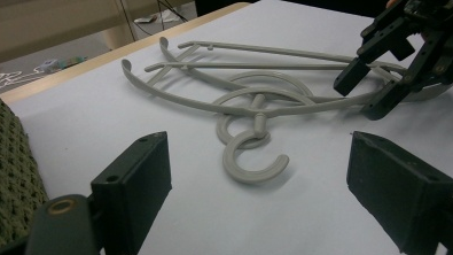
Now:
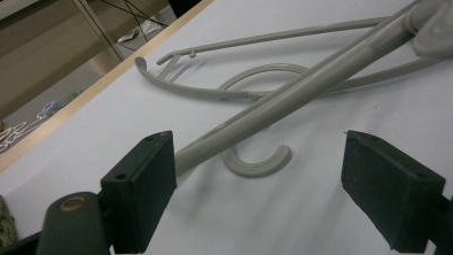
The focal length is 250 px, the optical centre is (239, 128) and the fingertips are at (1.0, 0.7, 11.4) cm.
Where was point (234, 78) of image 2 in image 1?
[241, 74]
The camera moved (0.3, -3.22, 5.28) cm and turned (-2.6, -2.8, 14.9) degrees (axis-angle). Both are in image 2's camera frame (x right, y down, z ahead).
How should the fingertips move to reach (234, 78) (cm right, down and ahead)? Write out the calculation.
In image 1: (241, 74)
Lens distortion: small
With the camera's turn undone = (241, 74) rotated by (2.6, 2.8, -14.9) degrees = (238, 62)
Parallax in y = 62 - 78 = -16 px
Pixels from centre = 62 - 128 = -66 px
Depth = (focal length × move down - pixels from centre × move ahead) / parallax = (250 × (-3.22) - (-66) × 5.28) / (-16) = (-805 - (-348.48)) / (-16) = -456.52 / (-16) = 28.5 cm
Right of the camera = (x - centre x) × depth / focal length = (234 - 239) × 28.5 / 250 = -0.6 cm
Down from the camera = (y - centre y) × depth / focal length = (78 - 128) × 28.5 / 250 = -5.7 cm
From the fingertips = (right, down, depth) - fingertips = (-0.6, -5.7, 28.5) - (1.0, 0.7, 11.4) = (-1.6, -6.4, 17.1) cm
Between the fingers? no
